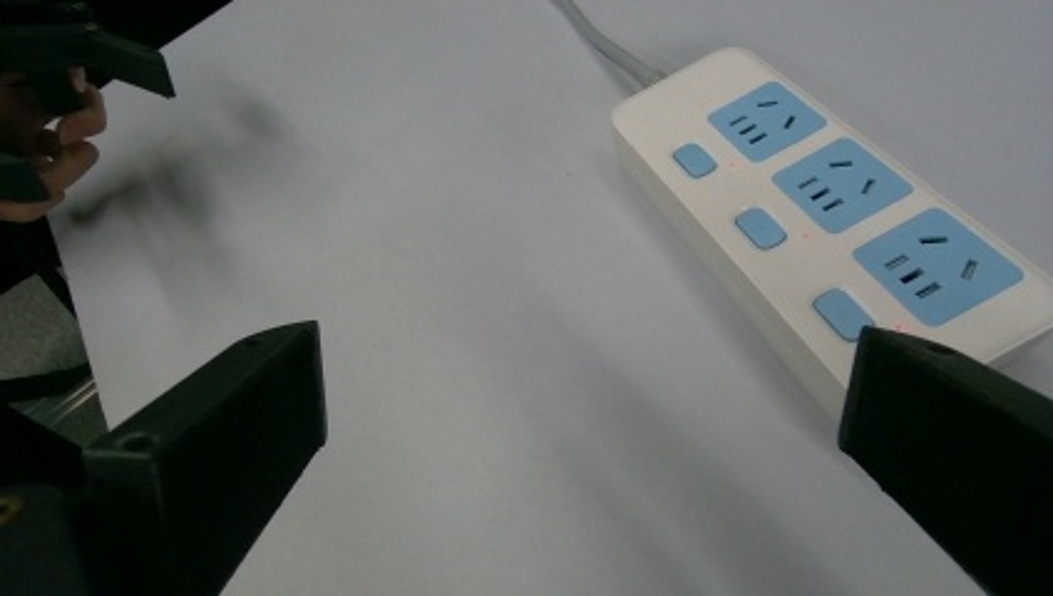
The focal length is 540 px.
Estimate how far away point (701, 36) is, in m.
0.286
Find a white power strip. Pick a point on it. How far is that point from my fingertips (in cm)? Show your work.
Where the fingertips would meet: pixel (568, 339), depth ≈ 11.2 cm
White power strip: pixel (835, 244), depth ≈ 18.2 cm
Ahead = object depth - fingertip depth = 18.2 - 11.2 = 7.0 cm
Right of the fingertips ≈ 9.7 cm
Down from the fingertips ≈ -2.7 cm
Straight-line distance = √(ahead² + right² + down²) = √(7.0² + 9.7² + (-2.7)²) = 12.3 cm
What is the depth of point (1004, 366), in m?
0.173
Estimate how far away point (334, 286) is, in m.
0.274
